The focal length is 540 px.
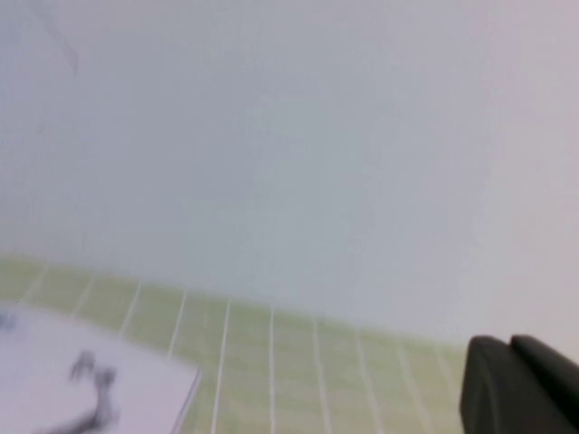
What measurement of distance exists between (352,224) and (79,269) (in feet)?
0.966

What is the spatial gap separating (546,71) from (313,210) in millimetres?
259

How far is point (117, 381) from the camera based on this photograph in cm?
43.1

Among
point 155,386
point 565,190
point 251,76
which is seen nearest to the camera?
point 155,386

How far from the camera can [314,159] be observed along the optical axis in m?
0.551

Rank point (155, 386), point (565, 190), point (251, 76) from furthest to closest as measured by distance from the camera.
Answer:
point (565, 190) → point (251, 76) → point (155, 386)

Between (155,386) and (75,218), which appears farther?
(75,218)

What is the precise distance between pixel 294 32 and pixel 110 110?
19.1 centimetres

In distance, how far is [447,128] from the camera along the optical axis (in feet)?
1.774

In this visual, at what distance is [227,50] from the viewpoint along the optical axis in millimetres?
506

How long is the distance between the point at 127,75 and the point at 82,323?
23.4 cm

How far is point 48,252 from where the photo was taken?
581 mm

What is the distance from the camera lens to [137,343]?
0.491m

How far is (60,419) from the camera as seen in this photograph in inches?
14.90

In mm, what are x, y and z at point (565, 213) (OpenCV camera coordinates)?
(298, -19, 581)

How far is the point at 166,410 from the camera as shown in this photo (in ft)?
1.378

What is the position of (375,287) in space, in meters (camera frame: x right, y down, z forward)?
(0.103, 0.064, 0.614)

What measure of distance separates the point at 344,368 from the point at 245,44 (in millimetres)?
327

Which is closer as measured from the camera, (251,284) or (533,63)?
(533,63)

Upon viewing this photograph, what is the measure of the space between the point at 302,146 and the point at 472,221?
0.202 metres

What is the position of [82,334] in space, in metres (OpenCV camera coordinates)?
(-0.174, 0.089, 0.471)

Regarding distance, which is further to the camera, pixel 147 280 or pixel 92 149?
pixel 147 280

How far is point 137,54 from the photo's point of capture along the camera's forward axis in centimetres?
50.7
